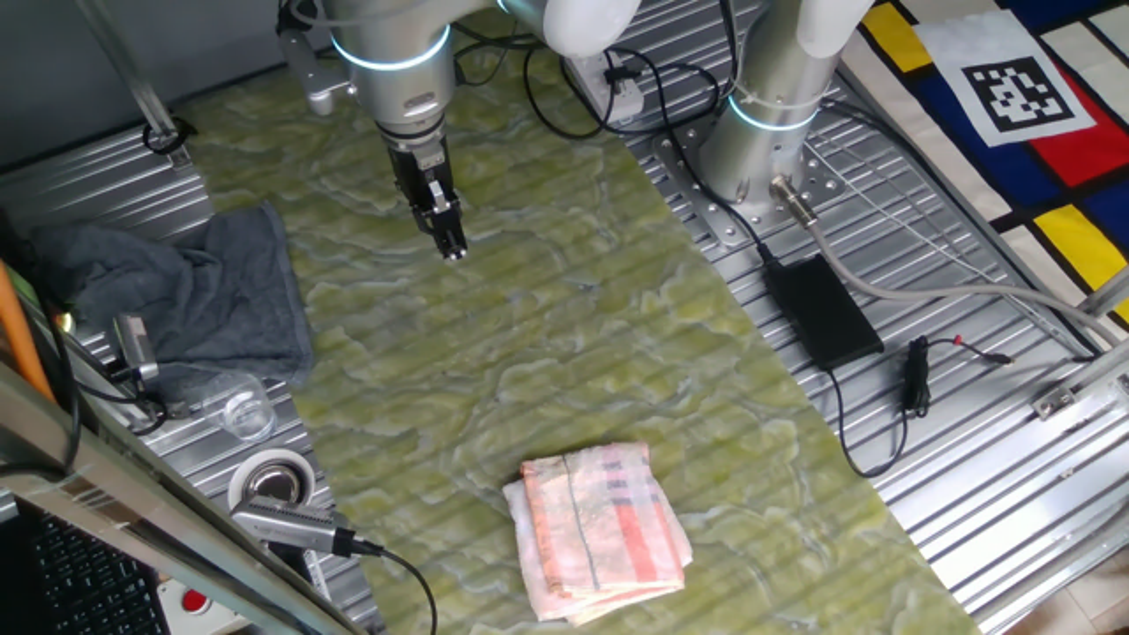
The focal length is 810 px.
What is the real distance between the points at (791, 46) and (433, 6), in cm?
48.8
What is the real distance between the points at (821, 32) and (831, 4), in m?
0.05
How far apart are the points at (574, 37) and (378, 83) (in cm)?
18.4
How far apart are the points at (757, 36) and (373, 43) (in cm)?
53.4
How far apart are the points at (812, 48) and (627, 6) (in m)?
0.40
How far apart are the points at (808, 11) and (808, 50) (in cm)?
6.9
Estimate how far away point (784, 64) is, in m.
0.99
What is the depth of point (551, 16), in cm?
61.9
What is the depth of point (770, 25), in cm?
96.8
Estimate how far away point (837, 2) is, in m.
0.88
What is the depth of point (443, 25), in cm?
68.6
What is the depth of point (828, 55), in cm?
97.5
